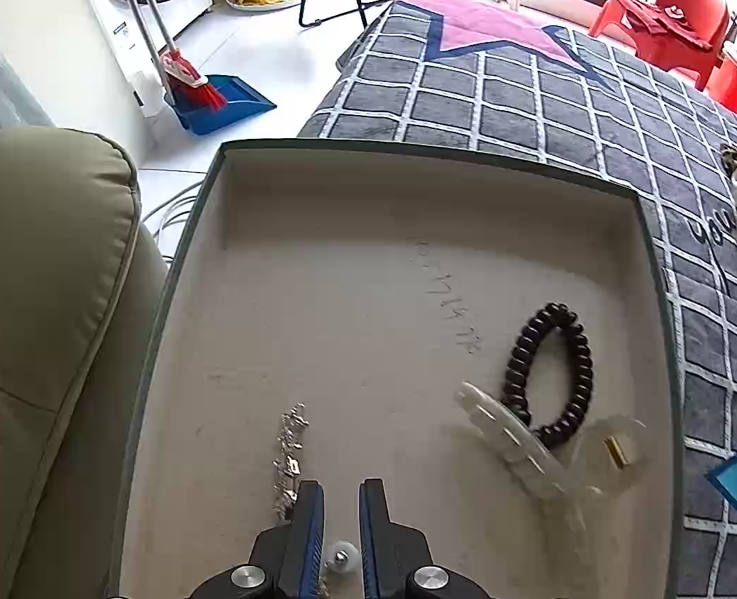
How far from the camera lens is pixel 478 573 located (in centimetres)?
13.8

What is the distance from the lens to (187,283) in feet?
0.566

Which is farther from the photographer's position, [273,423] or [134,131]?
[134,131]

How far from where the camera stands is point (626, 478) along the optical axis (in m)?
0.138

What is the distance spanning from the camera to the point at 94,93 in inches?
29.82

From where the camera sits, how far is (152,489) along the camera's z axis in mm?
140

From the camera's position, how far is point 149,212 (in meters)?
0.947

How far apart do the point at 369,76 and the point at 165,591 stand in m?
0.323

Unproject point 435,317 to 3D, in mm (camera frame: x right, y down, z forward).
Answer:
(29, 7, 187)

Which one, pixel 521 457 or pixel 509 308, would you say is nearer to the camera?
pixel 521 457

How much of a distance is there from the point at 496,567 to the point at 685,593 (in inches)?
4.39

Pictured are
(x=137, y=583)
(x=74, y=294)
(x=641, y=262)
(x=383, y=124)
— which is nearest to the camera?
(x=137, y=583)

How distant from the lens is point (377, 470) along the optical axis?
15.7 cm

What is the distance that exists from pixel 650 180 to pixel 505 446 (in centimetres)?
22.1

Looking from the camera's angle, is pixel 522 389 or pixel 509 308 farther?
pixel 509 308

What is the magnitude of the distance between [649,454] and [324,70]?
4.347 ft

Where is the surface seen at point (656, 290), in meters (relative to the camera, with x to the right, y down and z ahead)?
(0.132, -0.011, 0.167)

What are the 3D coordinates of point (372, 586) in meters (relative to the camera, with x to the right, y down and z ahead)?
(0.001, 0.054, 0.070)

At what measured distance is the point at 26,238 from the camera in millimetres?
288

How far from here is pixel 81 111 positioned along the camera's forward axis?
0.726m

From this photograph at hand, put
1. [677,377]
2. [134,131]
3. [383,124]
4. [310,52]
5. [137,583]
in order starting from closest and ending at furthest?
[137,583] → [677,377] → [383,124] → [134,131] → [310,52]

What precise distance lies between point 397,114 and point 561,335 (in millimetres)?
165

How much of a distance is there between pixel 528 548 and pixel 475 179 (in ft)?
0.546
